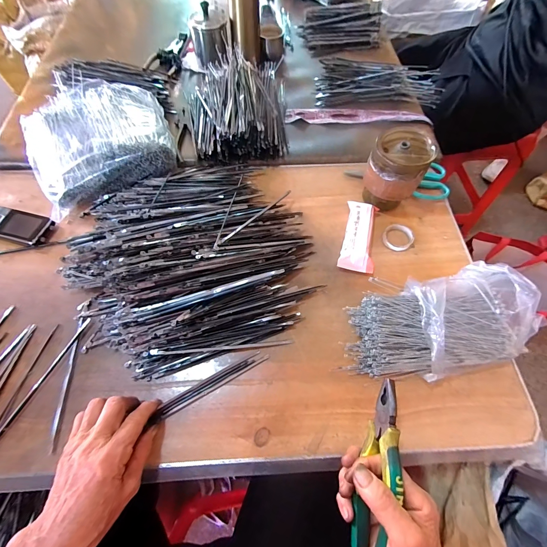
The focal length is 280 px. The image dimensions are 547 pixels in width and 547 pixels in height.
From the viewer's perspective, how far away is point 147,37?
730mm

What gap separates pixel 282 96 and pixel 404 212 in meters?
0.366

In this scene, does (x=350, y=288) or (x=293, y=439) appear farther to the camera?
(x=350, y=288)

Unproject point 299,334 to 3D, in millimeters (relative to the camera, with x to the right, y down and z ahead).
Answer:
(35, 84, 387)

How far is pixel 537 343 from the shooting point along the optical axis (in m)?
1.016

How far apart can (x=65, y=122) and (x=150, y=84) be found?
0.191 metres

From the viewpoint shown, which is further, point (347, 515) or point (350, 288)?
point (350, 288)

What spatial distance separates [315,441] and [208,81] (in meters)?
0.647

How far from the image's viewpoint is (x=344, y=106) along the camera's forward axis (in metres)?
0.593

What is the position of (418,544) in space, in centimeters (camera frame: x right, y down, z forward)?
(11.4, 21.2, 21.8)

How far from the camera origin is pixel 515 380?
14.41 inches

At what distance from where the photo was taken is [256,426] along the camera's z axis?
1.103 feet

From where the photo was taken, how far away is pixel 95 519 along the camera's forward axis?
247 millimetres

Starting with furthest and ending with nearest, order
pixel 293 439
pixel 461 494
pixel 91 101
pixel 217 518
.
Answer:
pixel 217 518
pixel 91 101
pixel 461 494
pixel 293 439

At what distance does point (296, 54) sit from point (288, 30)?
12.3cm

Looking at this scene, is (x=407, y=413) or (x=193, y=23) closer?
(x=407, y=413)

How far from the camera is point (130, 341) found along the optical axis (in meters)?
0.348

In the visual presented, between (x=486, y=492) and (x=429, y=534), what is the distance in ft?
0.662

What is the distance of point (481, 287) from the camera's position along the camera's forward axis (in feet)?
1.190

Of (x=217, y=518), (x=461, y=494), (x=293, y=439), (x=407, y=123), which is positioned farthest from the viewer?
(x=217, y=518)

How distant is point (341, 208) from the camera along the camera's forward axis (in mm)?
485

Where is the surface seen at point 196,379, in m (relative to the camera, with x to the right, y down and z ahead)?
(-0.100, 0.138, 0.364)

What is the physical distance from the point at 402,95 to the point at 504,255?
2.010 feet
